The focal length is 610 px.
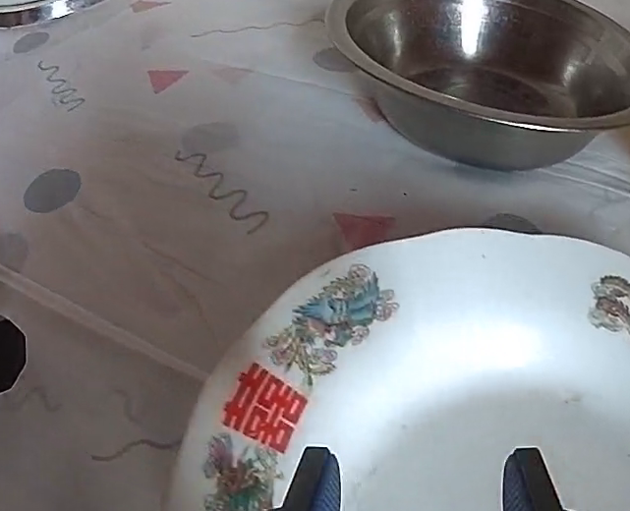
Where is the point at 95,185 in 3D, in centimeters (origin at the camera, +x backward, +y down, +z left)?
(-28.0, -3.5, 10.7)

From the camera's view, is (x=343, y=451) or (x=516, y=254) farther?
(x=516, y=254)

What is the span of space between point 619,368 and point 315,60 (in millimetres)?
256

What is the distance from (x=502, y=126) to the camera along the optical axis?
0.787ft

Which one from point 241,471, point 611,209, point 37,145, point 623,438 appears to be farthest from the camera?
point 37,145

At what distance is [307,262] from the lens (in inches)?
9.61

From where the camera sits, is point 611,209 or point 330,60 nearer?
point 611,209

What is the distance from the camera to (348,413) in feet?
0.572

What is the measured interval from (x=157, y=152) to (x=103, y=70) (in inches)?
4.06

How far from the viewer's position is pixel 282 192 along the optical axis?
27.3 centimetres

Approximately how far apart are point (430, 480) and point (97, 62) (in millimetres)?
324

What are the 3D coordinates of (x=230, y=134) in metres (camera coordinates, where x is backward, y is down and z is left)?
(-0.305, -0.062, 0.044)

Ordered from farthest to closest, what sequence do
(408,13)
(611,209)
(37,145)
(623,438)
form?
(408,13) > (37,145) > (611,209) > (623,438)

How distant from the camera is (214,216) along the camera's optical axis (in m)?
0.263

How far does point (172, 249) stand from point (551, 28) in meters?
0.246

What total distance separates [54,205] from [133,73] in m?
0.118

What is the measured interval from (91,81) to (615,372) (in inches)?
12.83

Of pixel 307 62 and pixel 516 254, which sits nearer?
pixel 516 254

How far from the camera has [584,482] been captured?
16.7 centimetres

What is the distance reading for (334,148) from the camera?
294 mm

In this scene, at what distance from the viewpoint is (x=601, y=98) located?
290mm

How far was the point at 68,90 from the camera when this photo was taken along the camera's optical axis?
340 mm

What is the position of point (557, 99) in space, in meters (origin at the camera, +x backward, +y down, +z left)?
(-0.319, -0.092, -0.136)
